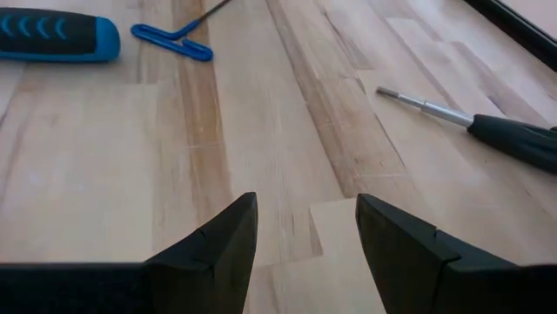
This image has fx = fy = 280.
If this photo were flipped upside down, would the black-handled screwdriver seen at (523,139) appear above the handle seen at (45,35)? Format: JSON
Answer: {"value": "yes"}
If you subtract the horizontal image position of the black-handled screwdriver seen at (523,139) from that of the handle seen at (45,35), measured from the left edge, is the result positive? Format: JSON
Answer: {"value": "no"}
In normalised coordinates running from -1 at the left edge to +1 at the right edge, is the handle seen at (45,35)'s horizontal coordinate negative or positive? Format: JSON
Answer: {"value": "negative"}
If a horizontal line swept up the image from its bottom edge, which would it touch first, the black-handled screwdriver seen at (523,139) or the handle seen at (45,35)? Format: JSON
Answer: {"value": "the black-handled screwdriver"}
